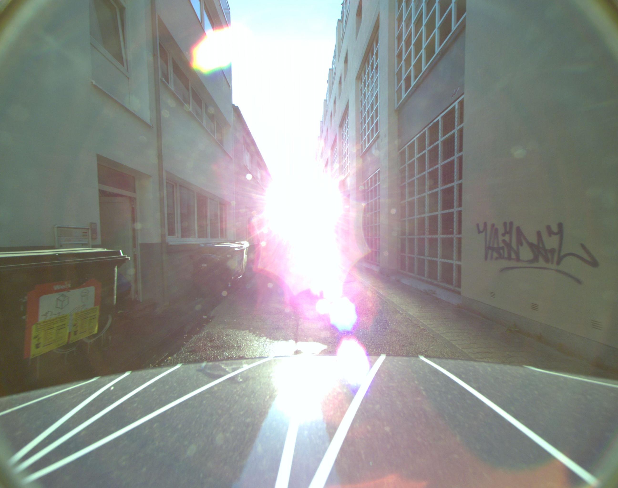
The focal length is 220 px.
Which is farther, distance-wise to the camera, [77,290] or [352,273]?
[352,273]

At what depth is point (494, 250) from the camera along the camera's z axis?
3.50 metres

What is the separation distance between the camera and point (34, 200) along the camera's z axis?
8.20 ft

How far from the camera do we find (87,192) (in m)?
3.08

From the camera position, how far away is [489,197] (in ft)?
11.7

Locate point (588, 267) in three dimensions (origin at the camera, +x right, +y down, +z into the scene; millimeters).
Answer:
(3063, 228, 2390)

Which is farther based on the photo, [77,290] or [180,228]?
[180,228]

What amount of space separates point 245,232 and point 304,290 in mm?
5788

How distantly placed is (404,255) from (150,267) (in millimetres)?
7240

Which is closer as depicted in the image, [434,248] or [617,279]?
[617,279]

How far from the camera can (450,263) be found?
5323 mm

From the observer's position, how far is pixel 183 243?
5.97 metres

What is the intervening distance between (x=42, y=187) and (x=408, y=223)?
783 cm

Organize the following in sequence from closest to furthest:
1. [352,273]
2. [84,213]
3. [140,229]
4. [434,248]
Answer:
[84,213] → [140,229] → [434,248] → [352,273]

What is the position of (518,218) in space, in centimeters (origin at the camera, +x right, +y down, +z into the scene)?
(300, -40, 312)

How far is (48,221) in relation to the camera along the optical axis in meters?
2.61

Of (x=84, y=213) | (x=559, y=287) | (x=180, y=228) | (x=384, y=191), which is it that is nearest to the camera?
(x=559, y=287)

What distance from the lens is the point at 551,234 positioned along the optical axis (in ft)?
8.92

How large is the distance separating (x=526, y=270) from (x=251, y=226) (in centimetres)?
1221

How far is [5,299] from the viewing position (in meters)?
1.68

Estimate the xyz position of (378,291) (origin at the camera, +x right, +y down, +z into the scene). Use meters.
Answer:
(1.98, 1.31, 6.28)

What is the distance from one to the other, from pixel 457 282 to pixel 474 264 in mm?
1020

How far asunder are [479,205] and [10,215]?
6.31 meters
